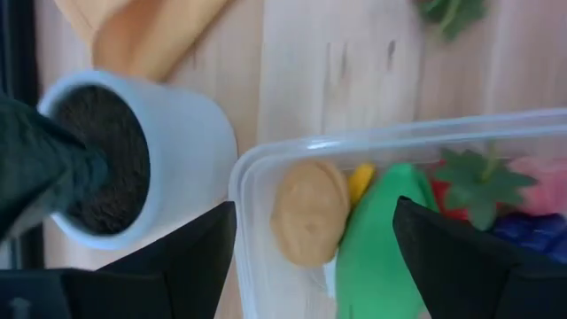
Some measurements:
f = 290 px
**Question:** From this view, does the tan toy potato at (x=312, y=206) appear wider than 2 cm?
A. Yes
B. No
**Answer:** A

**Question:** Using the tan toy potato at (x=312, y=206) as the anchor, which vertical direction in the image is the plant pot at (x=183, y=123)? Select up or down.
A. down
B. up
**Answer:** B

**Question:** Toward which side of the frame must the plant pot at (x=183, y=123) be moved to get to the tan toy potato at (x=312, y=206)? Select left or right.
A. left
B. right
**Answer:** B

